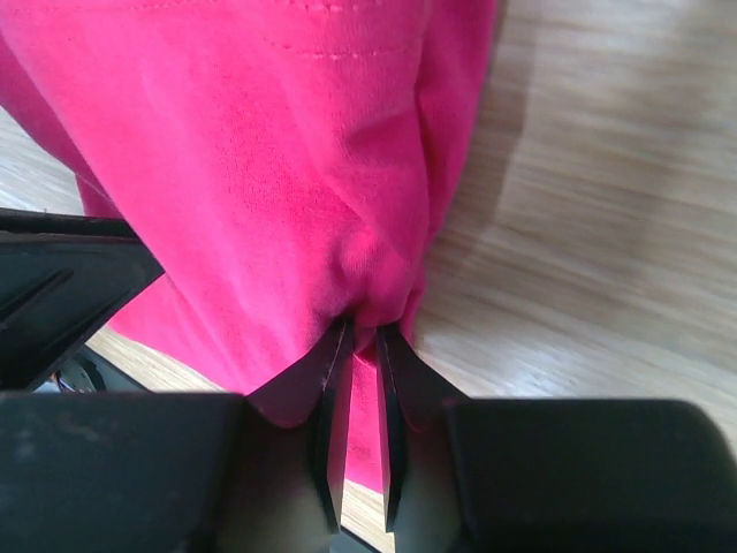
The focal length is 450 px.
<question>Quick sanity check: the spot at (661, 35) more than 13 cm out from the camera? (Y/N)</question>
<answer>N</answer>
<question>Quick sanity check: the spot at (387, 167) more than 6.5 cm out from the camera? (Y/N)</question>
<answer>Y</answer>
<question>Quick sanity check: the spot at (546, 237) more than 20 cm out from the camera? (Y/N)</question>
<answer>N</answer>
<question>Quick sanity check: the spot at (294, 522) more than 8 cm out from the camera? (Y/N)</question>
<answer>N</answer>
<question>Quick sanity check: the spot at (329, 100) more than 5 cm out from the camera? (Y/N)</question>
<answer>Y</answer>
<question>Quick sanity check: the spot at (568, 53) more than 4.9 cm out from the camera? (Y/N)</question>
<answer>Y</answer>
